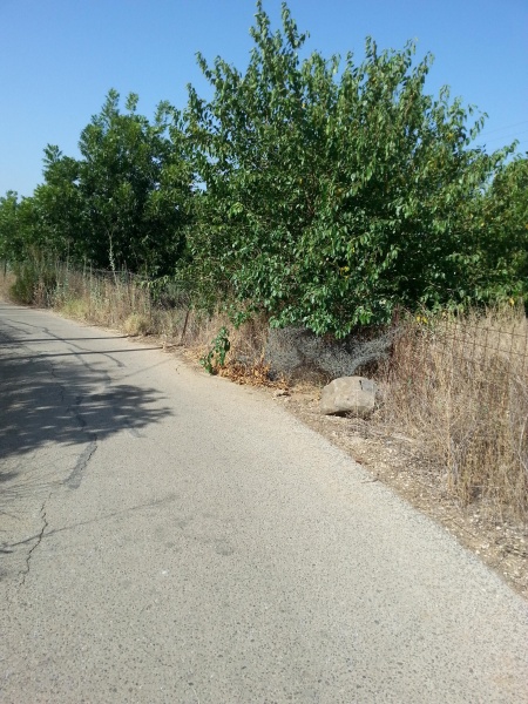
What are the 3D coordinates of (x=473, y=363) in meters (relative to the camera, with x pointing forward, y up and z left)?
(5.70, -0.11, -1.98)

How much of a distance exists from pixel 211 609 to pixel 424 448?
2981 mm

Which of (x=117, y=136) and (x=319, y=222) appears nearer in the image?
(x=319, y=222)

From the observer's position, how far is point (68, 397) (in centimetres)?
745

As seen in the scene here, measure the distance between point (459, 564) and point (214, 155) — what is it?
6.80m

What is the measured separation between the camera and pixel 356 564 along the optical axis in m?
3.65

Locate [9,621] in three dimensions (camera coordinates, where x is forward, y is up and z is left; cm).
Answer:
(301, -134, 127)

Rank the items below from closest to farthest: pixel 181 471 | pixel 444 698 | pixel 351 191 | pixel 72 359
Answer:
pixel 444 698 → pixel 181 471 → pixel 351 191 → pixel 72 359

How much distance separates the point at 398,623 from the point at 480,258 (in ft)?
21.6

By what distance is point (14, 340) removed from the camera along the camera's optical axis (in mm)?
11766

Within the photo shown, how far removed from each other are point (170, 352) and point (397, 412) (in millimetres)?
5699

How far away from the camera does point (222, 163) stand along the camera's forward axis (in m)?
8.74

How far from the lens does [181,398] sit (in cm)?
771

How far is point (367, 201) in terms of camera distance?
7605mm

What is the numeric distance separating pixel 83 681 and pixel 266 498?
7.14 ft

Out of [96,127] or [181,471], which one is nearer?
[181,471]

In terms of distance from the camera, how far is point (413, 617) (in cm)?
314

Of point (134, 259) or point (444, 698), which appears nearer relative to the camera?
point (444, 698)

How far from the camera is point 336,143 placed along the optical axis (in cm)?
740

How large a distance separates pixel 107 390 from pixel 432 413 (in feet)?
13.9

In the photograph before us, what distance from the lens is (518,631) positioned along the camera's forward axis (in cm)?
302

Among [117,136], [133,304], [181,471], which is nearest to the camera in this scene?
[181,471]

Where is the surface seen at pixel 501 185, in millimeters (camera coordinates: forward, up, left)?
(9398, 2586, -3701)
